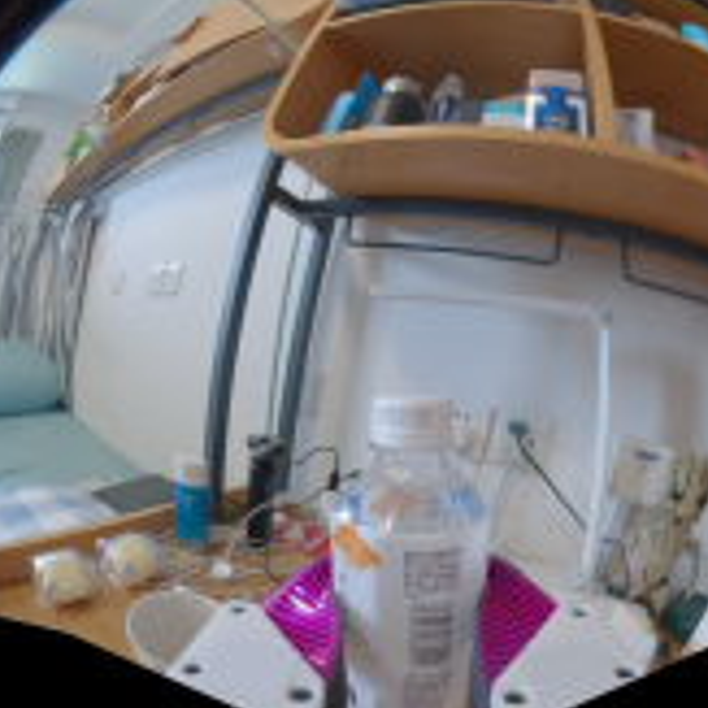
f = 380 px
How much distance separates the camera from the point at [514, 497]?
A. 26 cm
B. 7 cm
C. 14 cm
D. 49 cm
D
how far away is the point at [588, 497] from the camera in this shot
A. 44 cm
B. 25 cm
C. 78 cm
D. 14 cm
A
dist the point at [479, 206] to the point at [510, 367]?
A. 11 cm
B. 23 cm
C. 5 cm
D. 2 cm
B
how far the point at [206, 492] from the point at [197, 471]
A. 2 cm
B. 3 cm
B
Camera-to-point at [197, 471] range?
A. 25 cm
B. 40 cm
B
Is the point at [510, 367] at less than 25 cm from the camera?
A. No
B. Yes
A
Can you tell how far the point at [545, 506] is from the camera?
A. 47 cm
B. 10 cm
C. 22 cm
A
